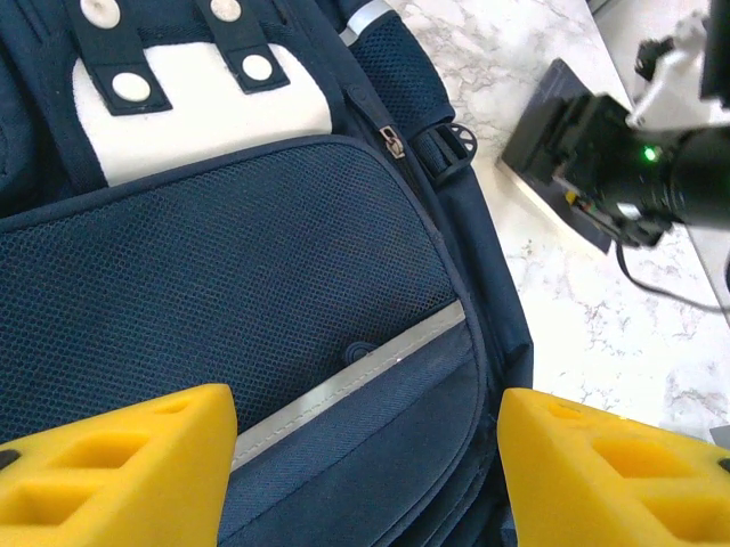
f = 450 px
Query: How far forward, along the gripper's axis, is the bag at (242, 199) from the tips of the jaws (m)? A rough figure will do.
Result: It's 0.10 m.
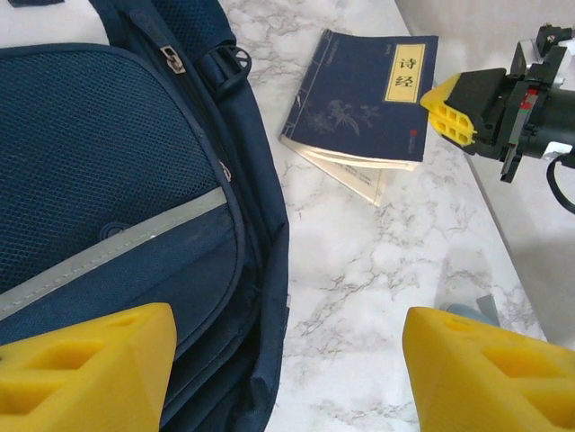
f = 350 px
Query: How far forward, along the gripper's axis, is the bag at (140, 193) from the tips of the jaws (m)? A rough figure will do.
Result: It's 0.09 m.
